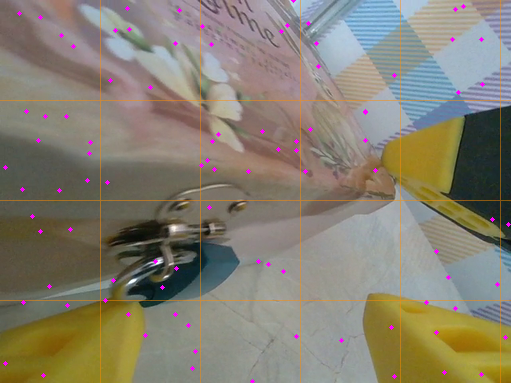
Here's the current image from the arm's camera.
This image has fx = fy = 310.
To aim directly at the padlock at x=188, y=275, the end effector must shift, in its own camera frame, up.
